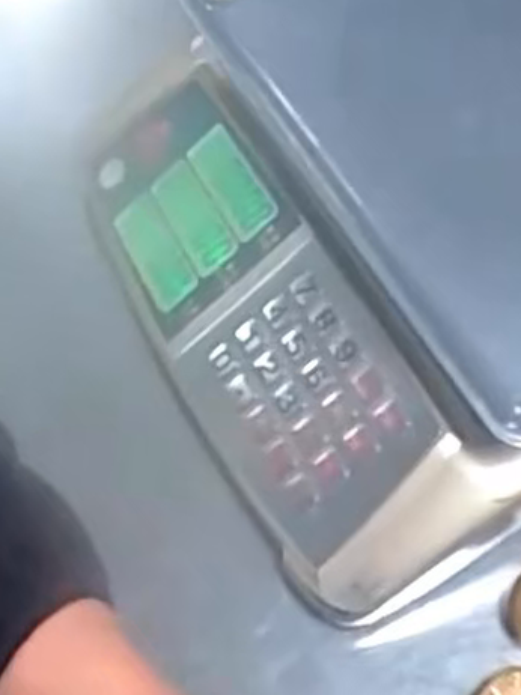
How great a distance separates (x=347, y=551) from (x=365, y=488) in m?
0.030

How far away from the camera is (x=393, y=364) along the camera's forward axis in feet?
1.697

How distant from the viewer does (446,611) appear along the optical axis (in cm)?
55.2

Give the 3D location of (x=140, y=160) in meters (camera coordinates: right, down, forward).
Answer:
(-0.069, -0.109, 0.632)

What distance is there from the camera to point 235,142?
598 mm

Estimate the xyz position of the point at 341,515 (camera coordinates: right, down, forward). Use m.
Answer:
(0.039, 0.079, 0.529)

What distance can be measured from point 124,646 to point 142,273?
32.6cm

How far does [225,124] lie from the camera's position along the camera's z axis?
1.976 ft

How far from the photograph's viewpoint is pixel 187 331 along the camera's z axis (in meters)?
0.596

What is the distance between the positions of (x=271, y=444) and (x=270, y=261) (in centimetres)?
9.4

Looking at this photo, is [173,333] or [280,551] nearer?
[280,551]

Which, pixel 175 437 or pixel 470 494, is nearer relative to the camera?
pixel 470 494

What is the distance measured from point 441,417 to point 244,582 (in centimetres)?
13.4

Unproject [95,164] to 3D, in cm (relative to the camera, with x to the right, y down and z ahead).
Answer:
(-9.7, -10.9, 64.8)

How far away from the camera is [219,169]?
23.82 inches

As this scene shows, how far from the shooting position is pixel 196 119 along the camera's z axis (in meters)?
0.613

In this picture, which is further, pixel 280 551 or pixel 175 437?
pixel 175 437

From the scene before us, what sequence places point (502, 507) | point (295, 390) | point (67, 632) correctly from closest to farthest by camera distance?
point (67, 632) → point (502, 507) → point (295, 390)

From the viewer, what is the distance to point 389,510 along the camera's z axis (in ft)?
1.681

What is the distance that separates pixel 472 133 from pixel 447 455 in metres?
0.168

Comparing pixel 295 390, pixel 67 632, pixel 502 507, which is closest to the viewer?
pixel 67 632

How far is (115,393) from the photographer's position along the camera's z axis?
0.641 m
